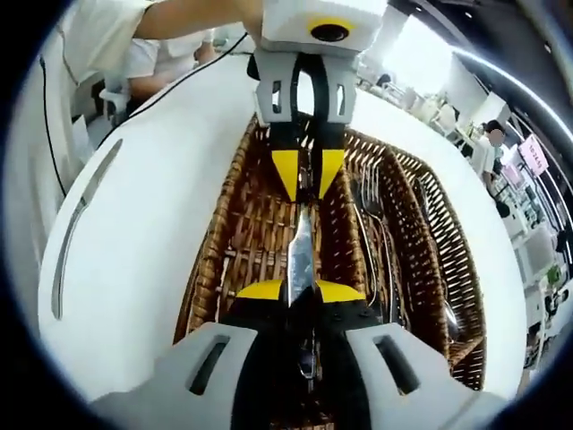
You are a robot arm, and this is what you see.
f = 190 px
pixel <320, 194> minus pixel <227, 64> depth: -25.8 cm
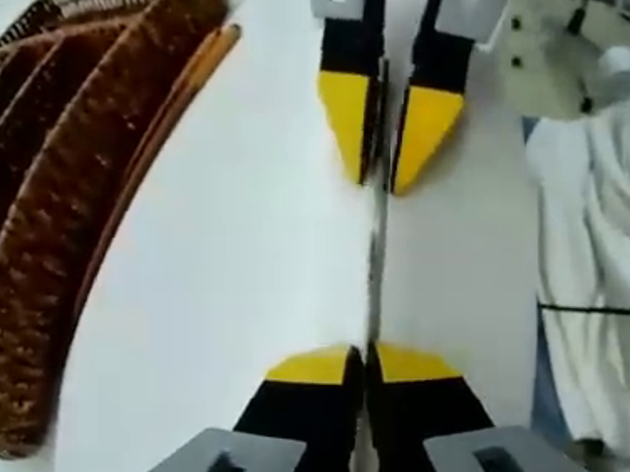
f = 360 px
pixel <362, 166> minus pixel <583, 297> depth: -9.4 cm
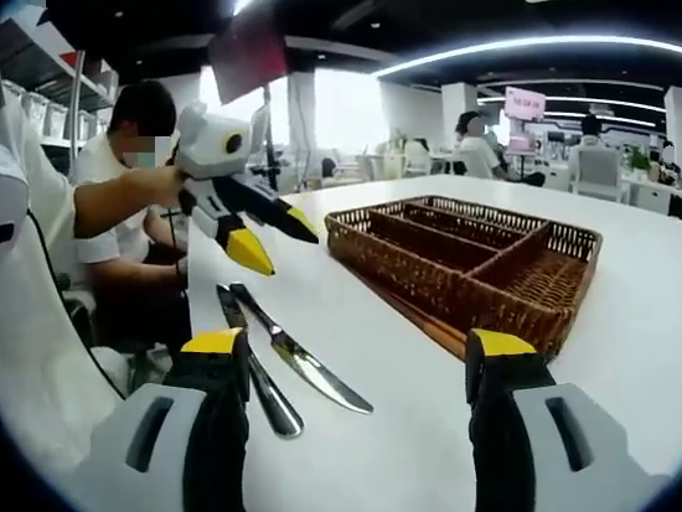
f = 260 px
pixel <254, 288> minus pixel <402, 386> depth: 14.2 cm
